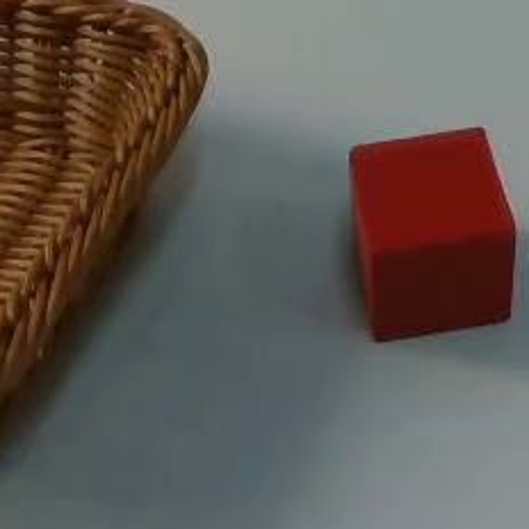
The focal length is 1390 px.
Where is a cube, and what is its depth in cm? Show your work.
Position in the image: (434, 231)
Edge pixels: (419, 135), (449, 329)
Span in the image = √((449 − 419)² + (329 − 135)²) = 196 px
Real span ≈ 6.9 cm
Distance = focal length × real span / span in the image = 1390 × 6.9 / 196 = 48.9 cm
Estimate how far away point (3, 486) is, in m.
0.46
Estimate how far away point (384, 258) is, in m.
0.46
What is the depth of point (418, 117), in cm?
57.1
